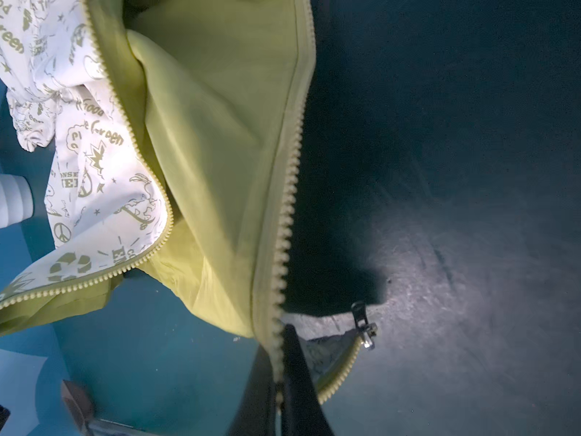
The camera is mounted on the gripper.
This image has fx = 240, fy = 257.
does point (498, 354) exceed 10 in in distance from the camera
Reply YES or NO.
NO.
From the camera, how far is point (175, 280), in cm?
25.0
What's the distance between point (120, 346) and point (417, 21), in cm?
56.1
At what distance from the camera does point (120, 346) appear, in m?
0.419
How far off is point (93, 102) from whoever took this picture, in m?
0.227
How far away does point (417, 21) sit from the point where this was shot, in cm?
14.2
